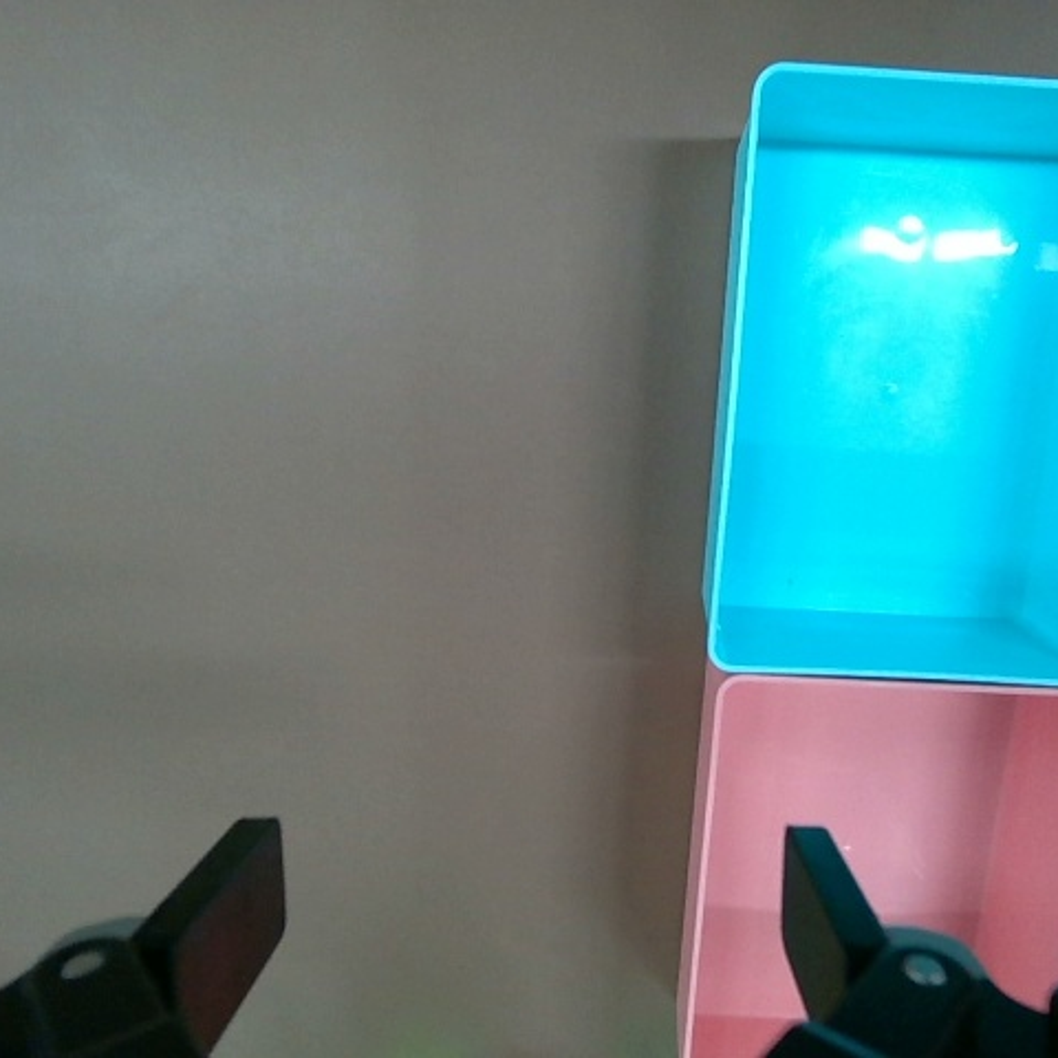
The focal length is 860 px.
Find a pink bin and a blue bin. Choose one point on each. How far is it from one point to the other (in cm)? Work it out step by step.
Pink bin: at (959, 799), depth: about 60.6 cm
Blue bin: at (966, 258), depth: about 53.8 cm
Difference across the image: about 36.5 cm
Depth difference = 60.6 - 53.8 = 6.8 cm
Total distance = sqrt(difference across the image^2 + depth difference^2) = sqrt(36.5^2 + 6.8^2) = 37.1 cm
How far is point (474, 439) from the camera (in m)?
0.556
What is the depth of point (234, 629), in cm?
57.8
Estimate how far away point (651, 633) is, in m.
0.582
